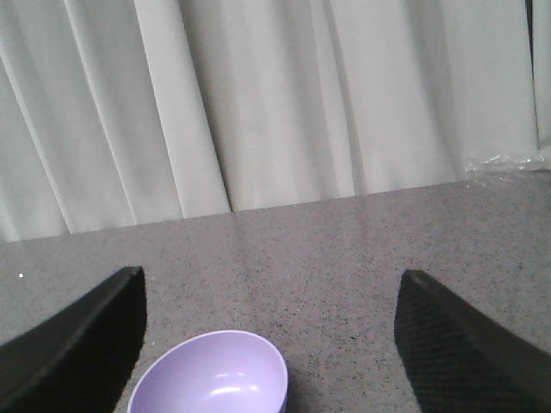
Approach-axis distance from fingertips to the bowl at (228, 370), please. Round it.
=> 22 cm.
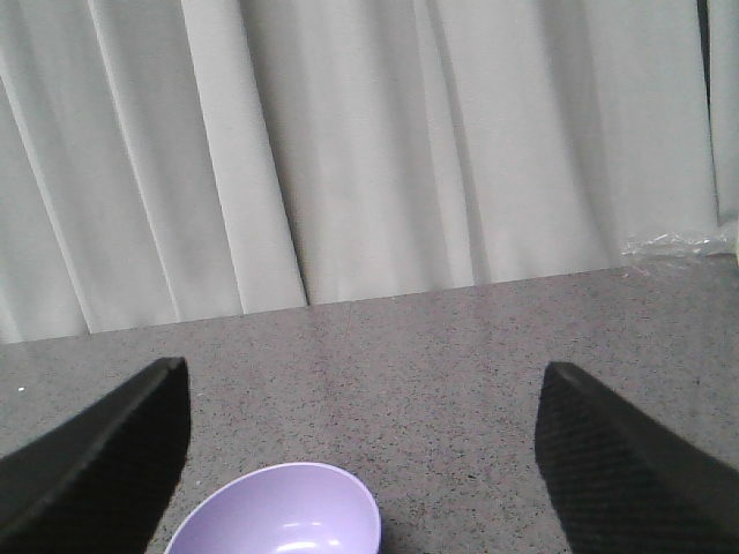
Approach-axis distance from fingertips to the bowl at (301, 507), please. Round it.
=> 21 cm.
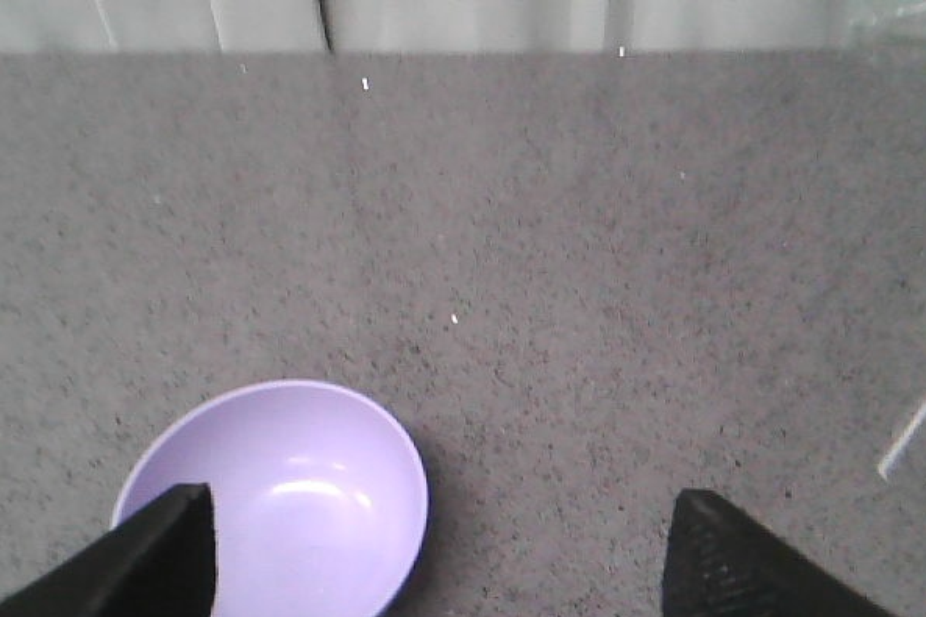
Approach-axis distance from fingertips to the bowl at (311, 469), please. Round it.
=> 24 cm.
